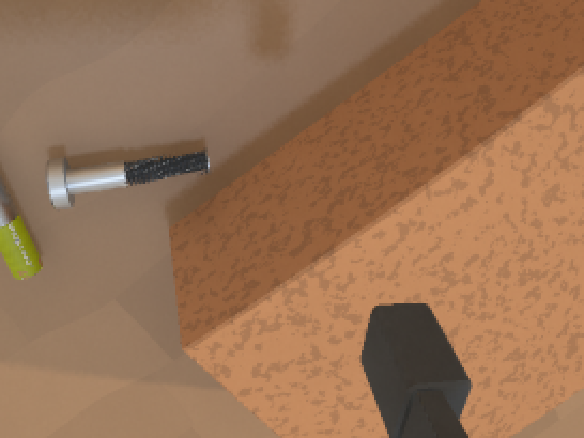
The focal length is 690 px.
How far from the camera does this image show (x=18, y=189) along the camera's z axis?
7.80 inches

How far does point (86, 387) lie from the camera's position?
24.2cm

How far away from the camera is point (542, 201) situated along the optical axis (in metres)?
0.165

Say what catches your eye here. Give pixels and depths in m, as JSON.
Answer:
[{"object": "box", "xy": [512, 191], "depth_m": 0.162}, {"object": "bolt", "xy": [116, 174], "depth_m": 0.191}]

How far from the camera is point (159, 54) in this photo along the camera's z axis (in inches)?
7.40

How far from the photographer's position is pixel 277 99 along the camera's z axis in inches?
7.97

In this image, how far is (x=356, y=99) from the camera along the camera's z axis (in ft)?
0.665

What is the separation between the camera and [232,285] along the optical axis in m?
0.172
